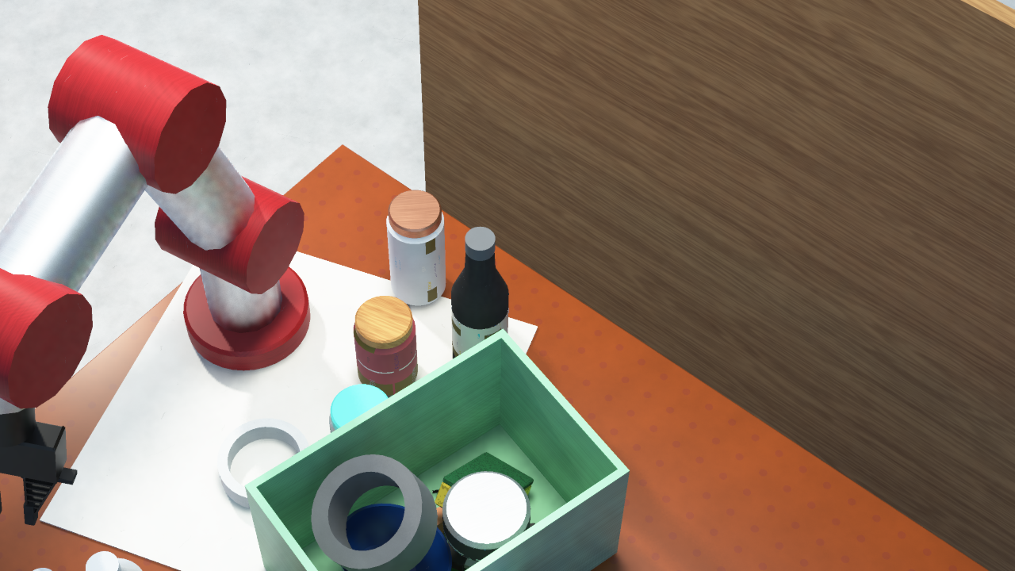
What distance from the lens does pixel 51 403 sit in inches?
69.50

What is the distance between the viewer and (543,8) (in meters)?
1.816

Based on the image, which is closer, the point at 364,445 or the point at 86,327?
the point at 86,327

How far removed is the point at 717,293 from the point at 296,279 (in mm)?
507

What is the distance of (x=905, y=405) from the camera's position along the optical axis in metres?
1.854

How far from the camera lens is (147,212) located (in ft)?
9.290

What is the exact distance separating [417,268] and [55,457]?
0.484 meters

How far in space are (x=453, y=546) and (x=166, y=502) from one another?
1.090ft

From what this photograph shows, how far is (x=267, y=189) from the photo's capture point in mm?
1673

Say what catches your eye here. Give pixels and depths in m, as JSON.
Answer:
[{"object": "can", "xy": [484, 513], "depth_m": 1.558}, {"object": "bottle", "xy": [478, 294], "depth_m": 1.654}]

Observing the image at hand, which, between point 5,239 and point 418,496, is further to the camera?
point 418,496

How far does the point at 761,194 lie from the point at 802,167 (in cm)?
8.5

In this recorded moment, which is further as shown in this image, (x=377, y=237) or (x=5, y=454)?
(x=377, y=237)

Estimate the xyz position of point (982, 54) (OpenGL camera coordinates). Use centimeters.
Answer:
(42.0, 20.4, -143.8)

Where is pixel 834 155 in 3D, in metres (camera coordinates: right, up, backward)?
(0.333, 0.133, -1.654)

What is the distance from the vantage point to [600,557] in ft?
5.403

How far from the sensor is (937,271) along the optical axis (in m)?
1.667

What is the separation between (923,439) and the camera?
1873 millimetres
